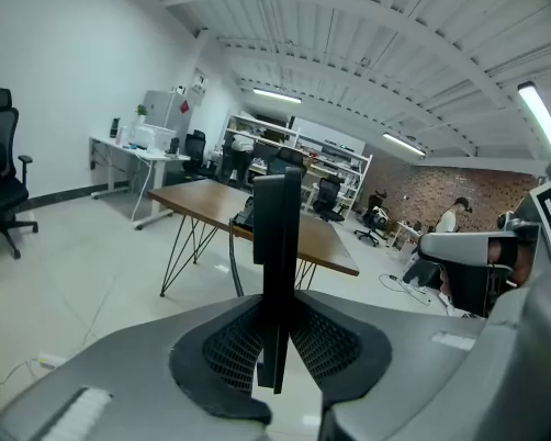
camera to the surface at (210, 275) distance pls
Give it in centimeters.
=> 122.2 centimeters
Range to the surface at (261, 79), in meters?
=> 3.154 meters
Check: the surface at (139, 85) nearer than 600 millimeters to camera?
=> No
